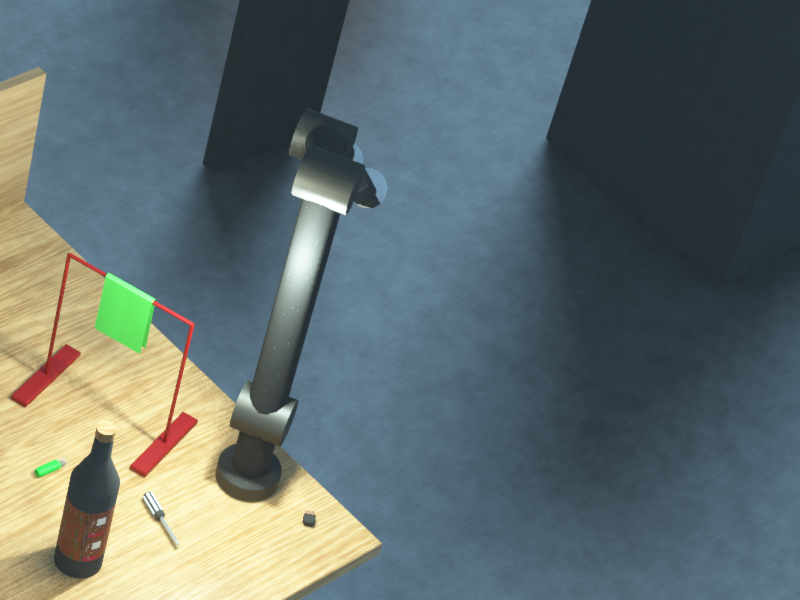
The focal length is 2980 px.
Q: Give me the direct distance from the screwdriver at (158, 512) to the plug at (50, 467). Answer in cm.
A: 19 cm
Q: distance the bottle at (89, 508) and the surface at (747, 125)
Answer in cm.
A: 221 cm
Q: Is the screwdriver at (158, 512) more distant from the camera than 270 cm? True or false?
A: true
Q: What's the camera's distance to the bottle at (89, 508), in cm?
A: 451 cm
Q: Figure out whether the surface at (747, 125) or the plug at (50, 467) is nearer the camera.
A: the plug at (50, 467)
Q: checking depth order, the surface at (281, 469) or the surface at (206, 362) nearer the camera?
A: the surface at (281, 469)
